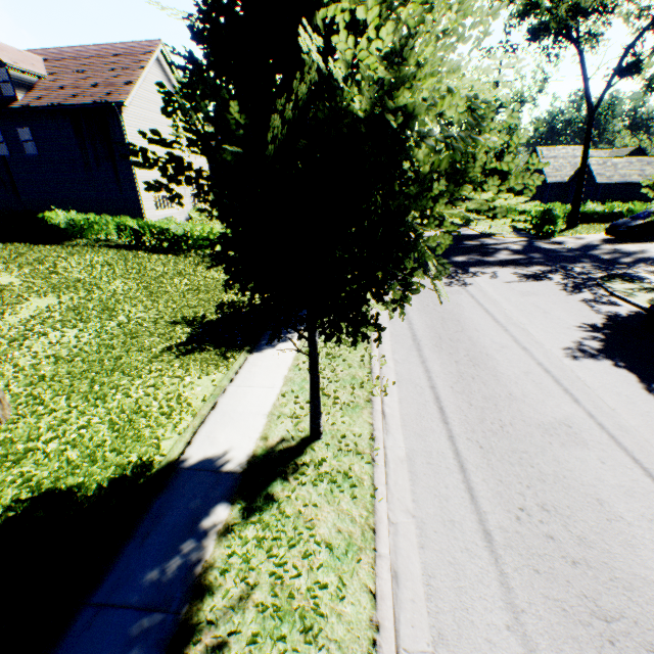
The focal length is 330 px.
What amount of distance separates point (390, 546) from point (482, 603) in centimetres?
105

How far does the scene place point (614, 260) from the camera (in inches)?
675

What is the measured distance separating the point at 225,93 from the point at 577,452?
6731 mm

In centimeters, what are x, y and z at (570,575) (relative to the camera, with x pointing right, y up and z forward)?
(273, -279, 366)

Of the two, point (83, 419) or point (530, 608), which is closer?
point (530, 608)

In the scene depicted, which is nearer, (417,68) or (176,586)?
(417,68)

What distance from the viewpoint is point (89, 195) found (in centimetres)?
2100

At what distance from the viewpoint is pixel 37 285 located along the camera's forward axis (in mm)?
11297

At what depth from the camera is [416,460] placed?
5.23 meters

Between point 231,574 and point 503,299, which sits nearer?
point 231,574

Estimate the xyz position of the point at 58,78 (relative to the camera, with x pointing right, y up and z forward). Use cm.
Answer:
(-1666, 1546, 2031)

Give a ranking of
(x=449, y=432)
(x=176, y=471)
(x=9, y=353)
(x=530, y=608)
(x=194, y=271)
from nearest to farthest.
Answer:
1. (x=530, y=608)
2. (x=176, y=471)
3. (x=449, y=432)
4. (x=9, y=353)
5. (x=194, y=271)

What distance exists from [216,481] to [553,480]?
495 centimetres

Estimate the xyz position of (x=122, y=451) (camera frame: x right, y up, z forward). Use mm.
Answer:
(-3336, -2022, 5324)

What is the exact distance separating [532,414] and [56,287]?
47.7ft

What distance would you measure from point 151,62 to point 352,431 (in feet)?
86.7

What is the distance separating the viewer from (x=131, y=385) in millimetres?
6934

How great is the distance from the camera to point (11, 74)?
18922mm

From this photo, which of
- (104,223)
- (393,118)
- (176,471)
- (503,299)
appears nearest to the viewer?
(393,118)

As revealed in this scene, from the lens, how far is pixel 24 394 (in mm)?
6434

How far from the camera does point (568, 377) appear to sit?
726 centimetres

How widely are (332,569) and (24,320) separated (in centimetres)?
1049

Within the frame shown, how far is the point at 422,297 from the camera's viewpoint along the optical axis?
12414 millimetres
